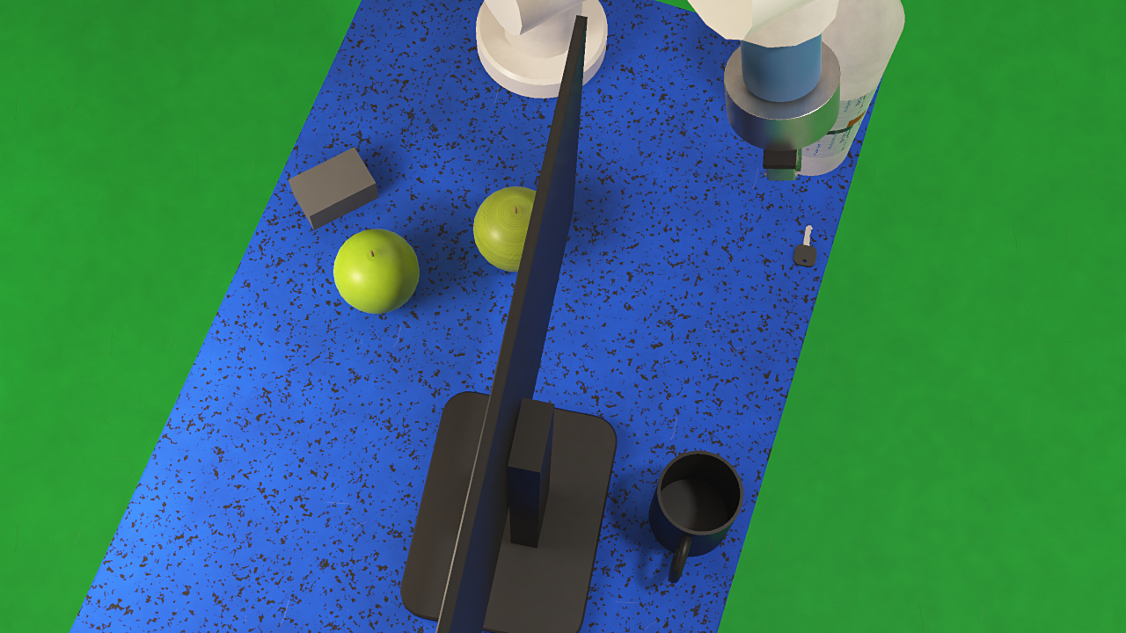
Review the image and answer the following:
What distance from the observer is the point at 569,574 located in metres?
1.320

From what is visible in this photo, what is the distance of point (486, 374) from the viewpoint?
1.398 meters

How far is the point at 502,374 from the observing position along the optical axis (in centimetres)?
92.3

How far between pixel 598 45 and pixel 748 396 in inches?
15.73

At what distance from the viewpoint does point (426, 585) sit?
131.3 centimetres

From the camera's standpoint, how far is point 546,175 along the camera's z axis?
0.976 meters

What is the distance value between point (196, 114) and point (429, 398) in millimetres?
1008

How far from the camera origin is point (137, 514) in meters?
1.340

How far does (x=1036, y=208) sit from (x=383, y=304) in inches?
48.01

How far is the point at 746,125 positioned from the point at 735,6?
15.8cm

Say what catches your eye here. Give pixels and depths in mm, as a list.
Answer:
- key (805, 251): 1450 mm
- mug (694, 505): 1352 mm

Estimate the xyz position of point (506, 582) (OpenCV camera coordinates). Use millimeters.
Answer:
(-52, 243, 1316)

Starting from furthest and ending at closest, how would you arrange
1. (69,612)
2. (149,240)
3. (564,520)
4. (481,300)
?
1. (149,240)
2. (69,612)
3. (481,300)
4. (564,520)

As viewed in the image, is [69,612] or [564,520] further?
[69,612]

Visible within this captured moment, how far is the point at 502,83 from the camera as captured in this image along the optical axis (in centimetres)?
150.2

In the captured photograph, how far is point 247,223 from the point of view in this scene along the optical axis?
7.039 feet

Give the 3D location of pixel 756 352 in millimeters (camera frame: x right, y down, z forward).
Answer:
(190, 35, 1413)

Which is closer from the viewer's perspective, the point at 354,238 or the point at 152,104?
the point at 354,238
